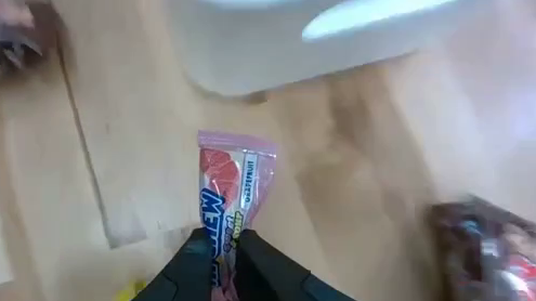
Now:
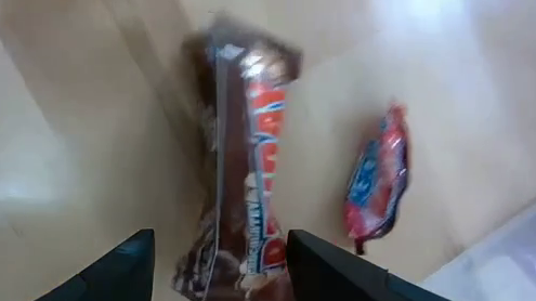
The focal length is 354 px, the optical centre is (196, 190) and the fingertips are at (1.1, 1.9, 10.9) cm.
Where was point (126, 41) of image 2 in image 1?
[384, 200]
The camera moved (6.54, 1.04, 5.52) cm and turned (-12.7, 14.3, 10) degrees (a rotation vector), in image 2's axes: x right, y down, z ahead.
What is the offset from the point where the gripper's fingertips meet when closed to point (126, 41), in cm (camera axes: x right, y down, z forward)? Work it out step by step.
Same point in image 1: (384, 200)
Lens distortion: small
Without the rotation = (384, 200) rotated by (12.7, -14.3, -10) degrees = (278, 100)
Parallax in x = 278 − 126 = 152 px
Pixels from centre = 278 − 196 = 82 px
Depth = (focal length × move right − pixels from centre × move ahead) / parallax = (354 × 6.54 − 82 × 5.52) / 152 = (2315.16 − 452.64) / 152 = 1862.52 / 152 = 12.3 cm
Right of the camera = (x − centre x) × depth / focal length = (126 − 196) × 12.3 / 354 = -2.4 cm
Down from the camera = (y − centre y) × depth / focal length = (41 − 190) × 12.3 / 354 = -5.2 cm
From the fingertips = (right, down, depth) − fingertips = (-2.4, -5.2, 12.3) − (1.1, 1.9, 10.9) = (-3.5, -7.1, 1.4) cm
If I closed now, would that point be between the fingertips? no
